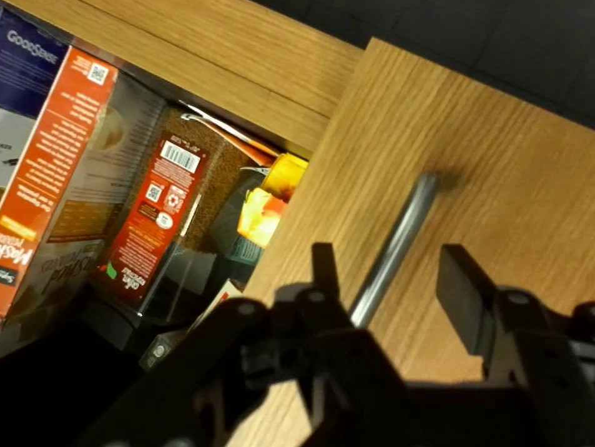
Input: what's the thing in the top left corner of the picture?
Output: a dark blue goodsense box
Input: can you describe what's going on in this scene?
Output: a black gripper is in front of a wooden drawer or cabinet front with a metal bar handle. it's open, and inside there are packaged goods, including boxes and a container of brown granules with a red label. the surface behind it at the top is dark.
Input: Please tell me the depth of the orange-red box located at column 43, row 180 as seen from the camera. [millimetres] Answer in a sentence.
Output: It's about 348 mm away.
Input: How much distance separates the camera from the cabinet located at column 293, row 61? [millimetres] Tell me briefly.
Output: Roughly 228 mm.
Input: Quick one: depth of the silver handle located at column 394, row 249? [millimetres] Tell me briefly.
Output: About 163 mm from the camera.
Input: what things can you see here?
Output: packaged boxes, a container of brown granules, yellow-orange packaging, a wooden front with a metal handle, a black gripper
